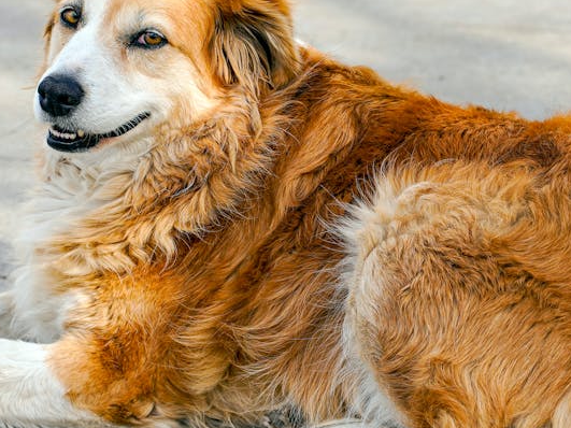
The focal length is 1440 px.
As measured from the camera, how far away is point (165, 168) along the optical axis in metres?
4.34

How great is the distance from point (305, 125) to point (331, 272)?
1.72ft

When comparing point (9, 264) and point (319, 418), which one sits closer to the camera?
point (319, 418)

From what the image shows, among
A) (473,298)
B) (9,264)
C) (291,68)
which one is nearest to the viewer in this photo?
(473,298)

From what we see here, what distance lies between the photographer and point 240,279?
4.24 m

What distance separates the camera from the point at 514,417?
144 inches

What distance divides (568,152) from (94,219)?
1421mm

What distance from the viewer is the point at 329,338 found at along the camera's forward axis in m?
4.09

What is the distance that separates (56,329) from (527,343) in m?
1.49

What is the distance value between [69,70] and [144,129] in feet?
0.94

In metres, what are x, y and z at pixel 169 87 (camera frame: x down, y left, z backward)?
(-0.38, 0.35, -4.30)

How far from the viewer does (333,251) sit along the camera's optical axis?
413cm

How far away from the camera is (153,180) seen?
171 inches

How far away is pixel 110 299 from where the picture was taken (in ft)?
13.8

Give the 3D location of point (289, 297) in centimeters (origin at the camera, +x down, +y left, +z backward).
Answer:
(24, -1, -415)

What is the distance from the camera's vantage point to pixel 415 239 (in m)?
3.91

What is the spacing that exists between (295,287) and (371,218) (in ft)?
1.02

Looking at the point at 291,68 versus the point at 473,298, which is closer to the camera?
the point at 473,298

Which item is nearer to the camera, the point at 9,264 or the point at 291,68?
the point at 291,68

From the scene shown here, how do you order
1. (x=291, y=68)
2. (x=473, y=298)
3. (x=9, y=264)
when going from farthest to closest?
(x=9, y=264) > (x=291, y=68) > (x=473, y=298)

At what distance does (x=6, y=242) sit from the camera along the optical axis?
225 inches

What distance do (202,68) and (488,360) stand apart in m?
1.30

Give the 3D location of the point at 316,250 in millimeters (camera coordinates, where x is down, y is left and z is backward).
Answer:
(104, -90, -4174)
